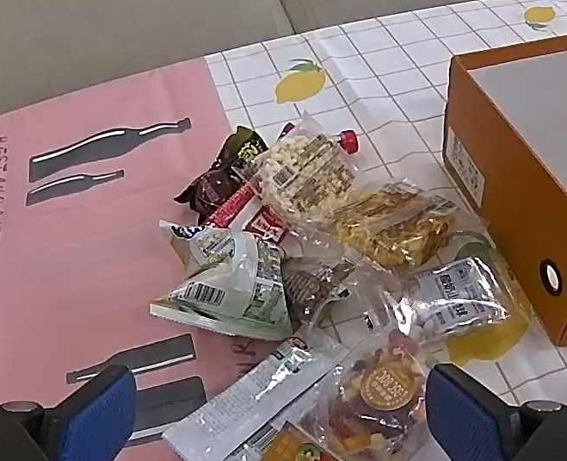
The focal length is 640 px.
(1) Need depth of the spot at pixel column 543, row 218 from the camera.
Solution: 41.3 cm
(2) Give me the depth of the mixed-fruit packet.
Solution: 36.1 cm
